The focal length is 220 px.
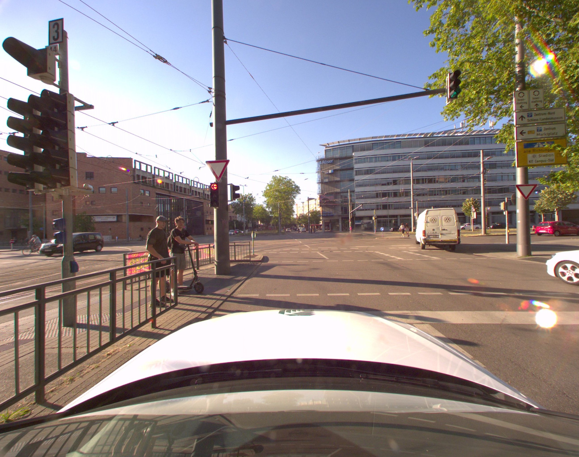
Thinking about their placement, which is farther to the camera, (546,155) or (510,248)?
(510,248)

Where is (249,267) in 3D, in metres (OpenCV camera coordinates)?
(-1.76, 1.61, 8.69)

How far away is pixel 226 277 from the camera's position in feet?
23.1

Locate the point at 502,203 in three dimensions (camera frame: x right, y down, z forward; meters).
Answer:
(15.96, -1.79, 16.54)

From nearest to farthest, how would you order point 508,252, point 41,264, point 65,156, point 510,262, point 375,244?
point 65,156 → point 510,262 → point 508,252 → point 41,264 → point 375,244

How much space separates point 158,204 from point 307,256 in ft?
211

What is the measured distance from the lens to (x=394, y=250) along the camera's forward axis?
1372 cm

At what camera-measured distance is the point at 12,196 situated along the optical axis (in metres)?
50.6

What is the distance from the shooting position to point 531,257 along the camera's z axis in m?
9.69

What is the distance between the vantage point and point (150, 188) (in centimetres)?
5945

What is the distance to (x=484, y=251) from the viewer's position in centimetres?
1253

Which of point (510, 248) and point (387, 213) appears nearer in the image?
point (510, 248)

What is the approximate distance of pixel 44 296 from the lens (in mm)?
5761

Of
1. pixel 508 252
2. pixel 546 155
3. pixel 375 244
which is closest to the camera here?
pixel 546 155

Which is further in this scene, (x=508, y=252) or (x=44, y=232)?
(x=44, y=232)

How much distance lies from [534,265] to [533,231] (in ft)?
70.0

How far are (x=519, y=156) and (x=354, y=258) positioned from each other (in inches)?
350

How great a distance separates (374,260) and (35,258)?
2413 centimetres

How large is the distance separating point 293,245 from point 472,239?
1709 cm

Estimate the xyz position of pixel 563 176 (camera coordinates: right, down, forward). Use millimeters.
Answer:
(11622, -2149, 9312)

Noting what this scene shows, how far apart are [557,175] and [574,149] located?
3.50ft

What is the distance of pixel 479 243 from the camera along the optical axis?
17197mm

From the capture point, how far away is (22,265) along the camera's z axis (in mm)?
12412
